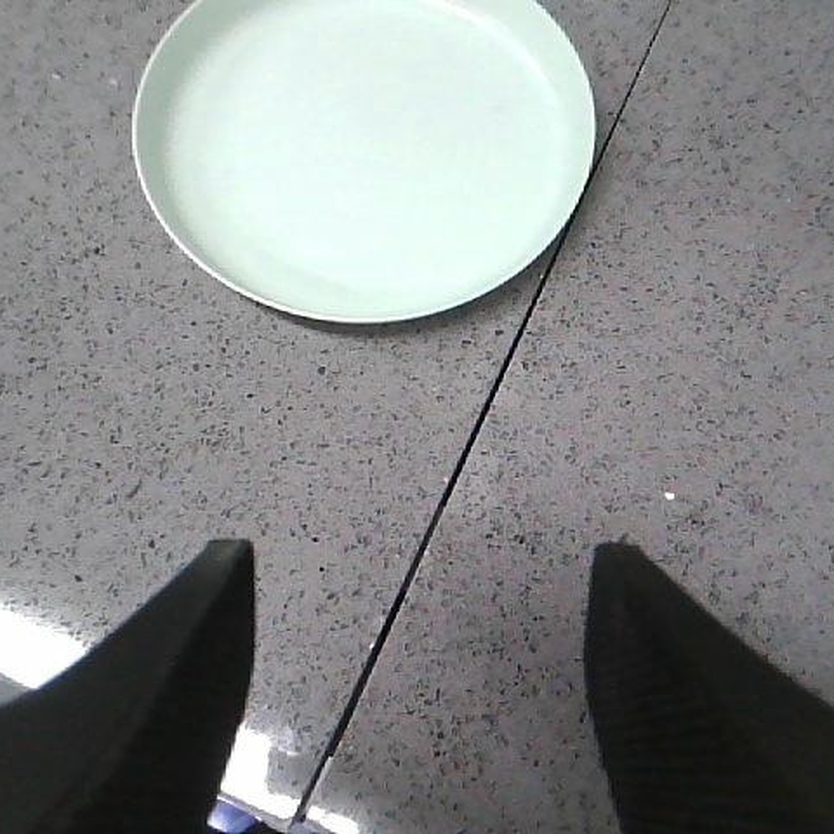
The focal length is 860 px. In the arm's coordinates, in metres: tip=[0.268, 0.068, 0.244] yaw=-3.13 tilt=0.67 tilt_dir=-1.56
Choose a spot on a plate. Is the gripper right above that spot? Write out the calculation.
Plate: pixel (362, 160)
Where the gripper would land: (416, 635)
Gap right in the picture ≈ -0.027 m
Gap up in the picture ≈ 0.192 m
Picture right, in the arm's axes = (cos(yaw), sin(yaw)) = (cos(-3.13), sin(-3.13)) = (-1.000, -0.012)
Picture up, in the arm's axes = (-sin(yaw), cos(yaw)) = (0.012, -1.000)
Move = gap right × picture right + gap up × picture up = -0.027 × (-1.000, -0.012) + 0.192 × (0.012, -1.000) = (0.029, -0.192) m
Target = tip + move = (0.268, 0.068) + (0.029, -0.192) = (0.297, -0.124) m
Distance to move = √(0.029² + (-0.192)²) = 0.194 m
Lined up (within 0.02 m)? 0.194 ≥ 0.02, so no
